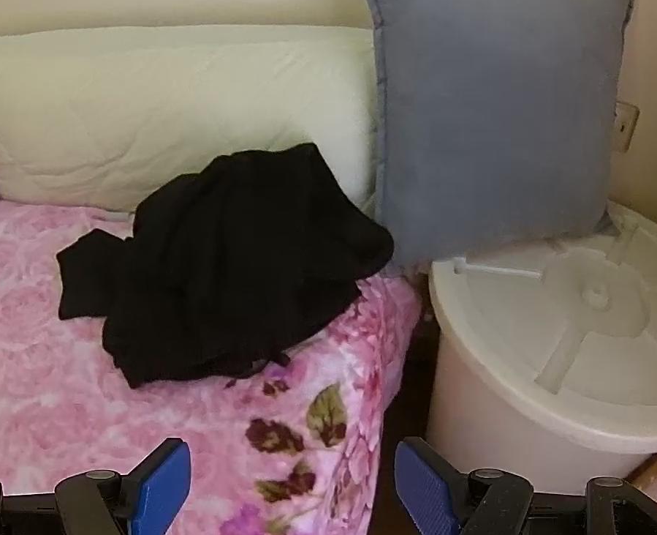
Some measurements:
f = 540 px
**Question:** From the viewpoint of this shot, is the spot at (87, 249) under 30 centimeters away? Yes or no?
**Answer:** No.

**Question:** how far the spot at (476, 143) from the spot at (461, 448)
**Answer:** That's roughly 42.0 centimeters.

**Question:** The spot at (461, 448) and the spot at (308, 345): which one is nearer to the camera?
**Answer:** I'd say the spot at (308, 345).

**Question:** Please compute the straight-line distance between the spot at (560, 266) and the spot at (163, 335).
**Answer:** Straight line: 57.3 centimeters.

